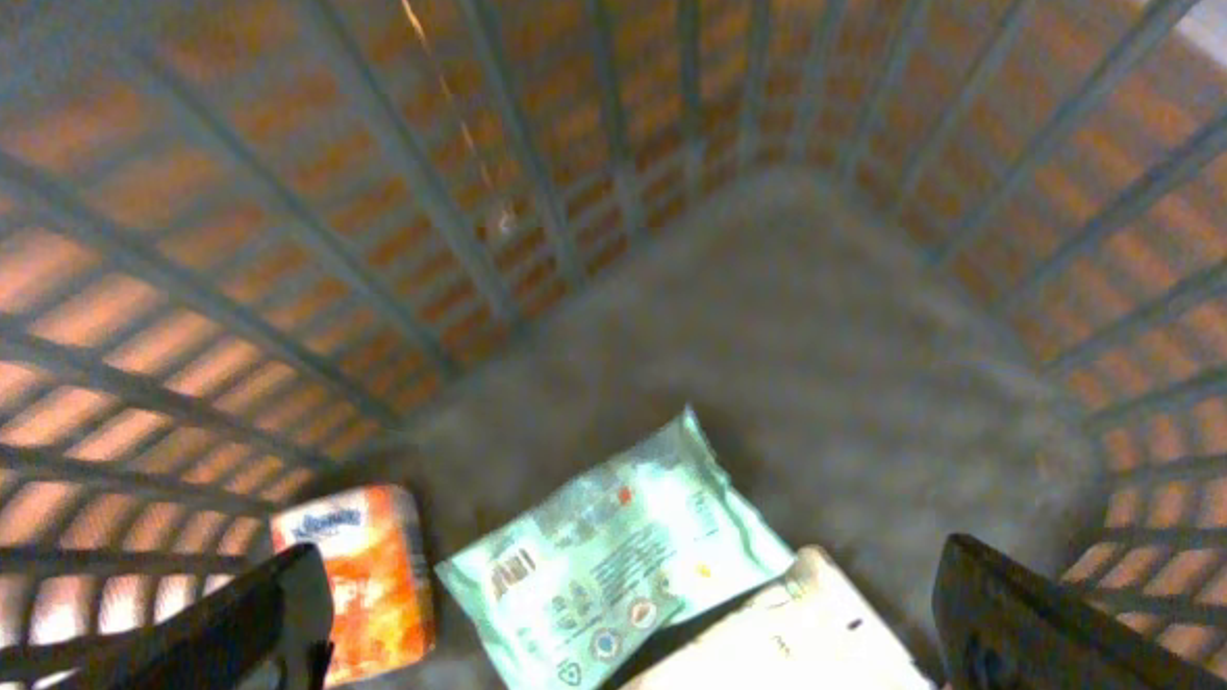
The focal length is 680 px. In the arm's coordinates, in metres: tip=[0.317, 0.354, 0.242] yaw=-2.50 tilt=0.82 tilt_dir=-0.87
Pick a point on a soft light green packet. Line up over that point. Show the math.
Soft light green packet: at (646, 543)
Spot straight below the gripper: (662, 586)
Offset right in the image ≈ -0.007 m
Offset up in the image ≈ 0.016 m
Image right, in the arm's axes = (cos(yaw), sin(yaw)) = (cos(-2.50), sin(-2.50)) = (-0.801, -0.598)
Image up, in the arm's axes = (-sin(yaw), cos(yaw)) = (0.598, -0.801)
Move = offset right · image right + offset up · image up = -0.007 · (-0.801, -0.598) + 0.016 · (0.598, -0.801) = (0.015, -0.009) m
Goal = tip + move = (0.317, 0.354) + (0.015, -0.009) = (0.332, 0.345) m
Distance to move = √(0.015² + (-0.009)²) = 0.017 m
Lined up before the move (within 0.02 m)? 0.017 < 0.02, so yes
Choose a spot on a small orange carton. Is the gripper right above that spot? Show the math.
Small orange carton: at (359, 524)
Spot straight below the gripper: (662, 586)
Offset right in the image ≈ -0.128 m
Offset up in the image ≈ 0.023 m
Image right, in the arm's axes = (cos(yaw), sin(yaw)) = (cos(-2.50), sin(-2.50)) = (-0.801, -0.598)
Image up, in the arm's axes = (-sin(yaw), cos(yaw)) = (0.598, -0.801)
Move = offset right · image right + offset up · image up = -0.128 · (-0.801, -0.598) + 0.023 · (0.598, -0.801) = (0.116, 0.058) m
Goal = tip + move = (0.317, 0.354) + (0.116, 0.058) = (0.433, 0.412) m
Distance to move = √(0.116² + 0.058²) = 0.130 m
Lined up (within 0.02 m)? 0.130 ≥ 0.02, so no
